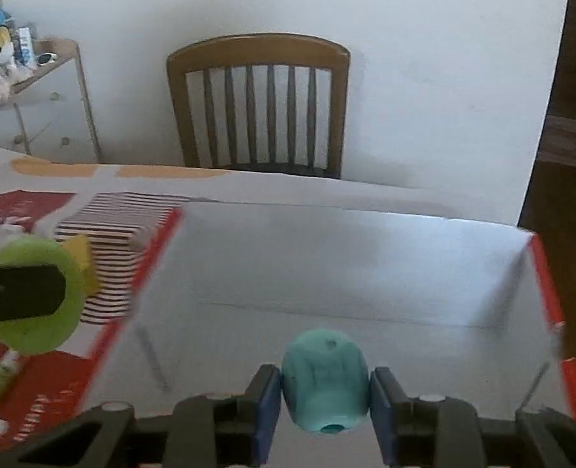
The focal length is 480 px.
> please estimate depth for point (311, 255)
I need it in cm.
37.5 cm.
> What's the range from the camera to point (33, 122) (cm)?
106.9 cm.
> I want the one farther from the camera, point (349, 359) or point (397, 154).
Point (397, 154).
> Is point (400, 82) less than 200 cm from the camera?
Yes.
> Less than 260 cm between the lens and point (210, 98)?
Yes.
